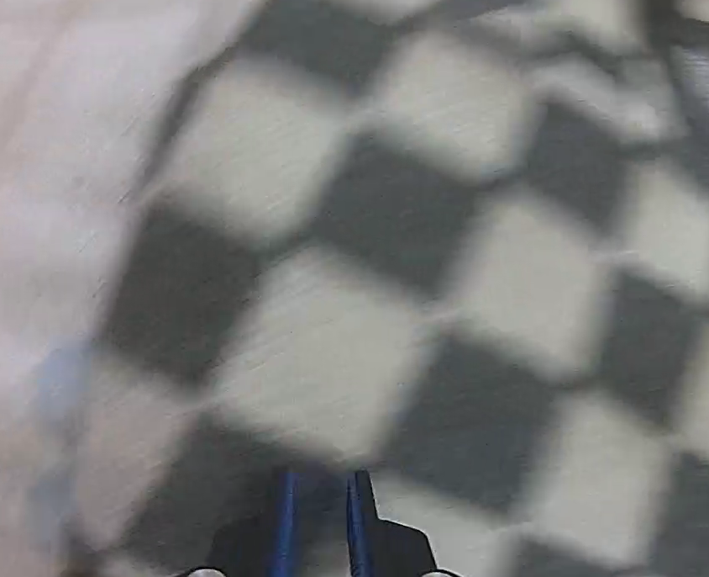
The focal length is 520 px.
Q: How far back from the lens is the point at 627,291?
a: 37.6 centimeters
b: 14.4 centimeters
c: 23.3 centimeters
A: b
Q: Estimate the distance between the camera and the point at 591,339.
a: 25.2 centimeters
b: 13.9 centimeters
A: b
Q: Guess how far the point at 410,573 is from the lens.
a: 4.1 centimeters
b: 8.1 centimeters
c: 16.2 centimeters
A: b
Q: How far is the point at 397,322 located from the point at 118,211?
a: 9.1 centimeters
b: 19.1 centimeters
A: a
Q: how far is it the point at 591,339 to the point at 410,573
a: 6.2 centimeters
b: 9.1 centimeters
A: b
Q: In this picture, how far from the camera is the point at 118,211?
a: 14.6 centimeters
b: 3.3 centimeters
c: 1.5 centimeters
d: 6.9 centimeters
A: a
